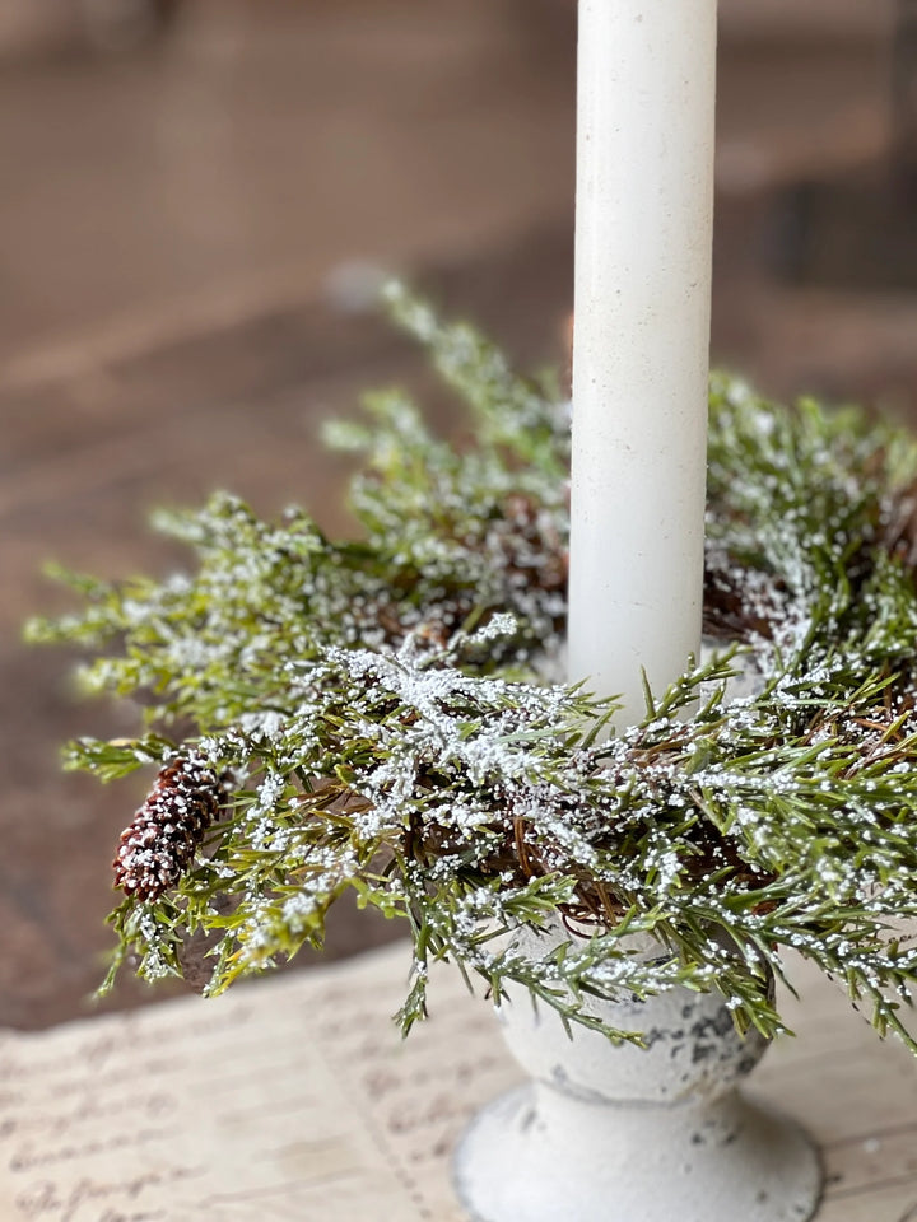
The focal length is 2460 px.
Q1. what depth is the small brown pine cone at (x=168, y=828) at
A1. About 40.5 centimeters

